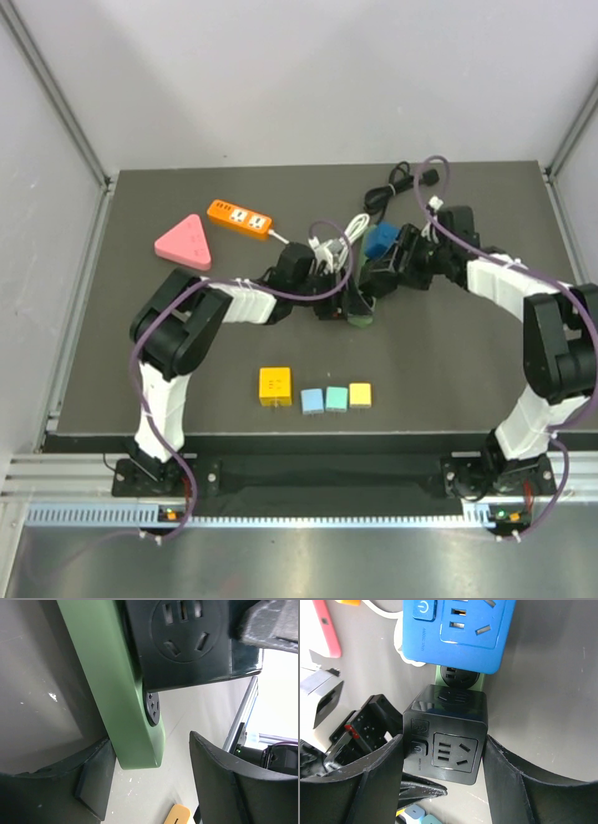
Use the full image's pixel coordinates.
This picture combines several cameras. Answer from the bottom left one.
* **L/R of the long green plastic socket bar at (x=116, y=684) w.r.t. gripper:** left
